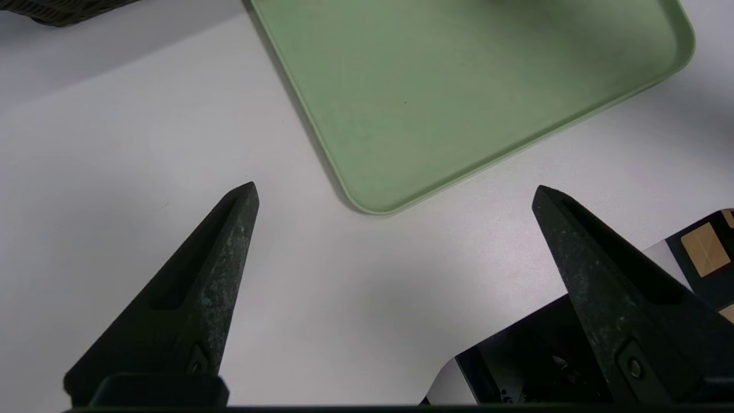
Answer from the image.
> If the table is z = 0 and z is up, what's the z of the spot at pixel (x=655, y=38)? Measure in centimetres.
0.0
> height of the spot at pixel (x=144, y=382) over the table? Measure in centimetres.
27.2
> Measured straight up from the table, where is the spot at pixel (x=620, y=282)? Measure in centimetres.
25.8
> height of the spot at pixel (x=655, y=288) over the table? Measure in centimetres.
26.0
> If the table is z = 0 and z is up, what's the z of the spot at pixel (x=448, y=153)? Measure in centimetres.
0.0
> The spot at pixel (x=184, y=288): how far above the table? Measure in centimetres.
25.2
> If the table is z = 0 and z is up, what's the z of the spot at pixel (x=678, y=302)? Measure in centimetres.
26.4
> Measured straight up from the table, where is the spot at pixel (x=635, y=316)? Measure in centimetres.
26.2
